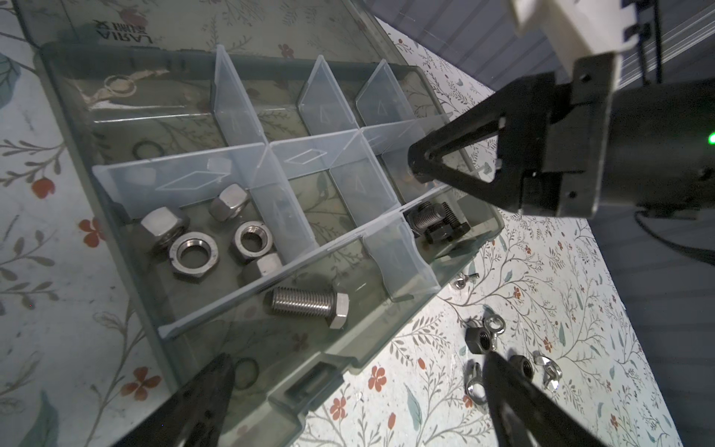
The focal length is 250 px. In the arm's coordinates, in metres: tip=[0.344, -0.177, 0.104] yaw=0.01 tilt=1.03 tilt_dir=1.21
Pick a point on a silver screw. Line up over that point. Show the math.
Silver screw: pixel (309, 304)
Where the gripper would land: (287, 361)
Error right in the picture ≈ 0.004 m
Error up in the picture ≈ 0.032 m
Picture right, in the arm's axes = (cos(yaw), sin(yaw)) = (cos(0.01), sin(0.01)) = (1.000, 0.010)
Picture up, in the arm's axes = (-sin(yaw), cos(yaw)) = (-0.010, 1.000)
Move = error right × picture right + error up × picture up = 0.004 × (1.000, 0.010) + 0.032 × (-0.010, 1.000) = (0.004, 0.032) m
Goal = tip + move = (0.344, -0.177) + (0.004, 0.032) = (0.348, -0.145) m
Distance to move = √(0.004² + 0.032²) = 0.032 m
Lined up already (within 0.02 m)? 0.032 ≥ 0.02, so no
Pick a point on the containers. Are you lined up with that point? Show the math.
Containers: pixel (239, 116)
Where the gripper would land: (287, 361)
Error right in the picture ≈ -0.060 m
Error up in the picture ≈ 0.128 m
Picture right, in the arm's axes = (cos(yaw), sin(yaw)) = (cos(0.01), sin(0.01)) = (1.000, 0.010)
Picture up, in the arm's axes = (-sin(yaw), cos(yaw)) = (-0.010, 1.000)
Move = error right × picture right + error up × picture up = -0.060 × (1.000, 0.010) + 0.128 × (-0.010, 1.000) = (-0.061, 0.127) m
Goal = tip + move = (0.344, -0.177) + (-0.061, 0.127) = (0.283, -0.050) m
Distance to move = √((-0.061)² + 0.127²) = 0.141 m
Lined up (within 0.02 m)? 0.141 ≥ 0.02, so no
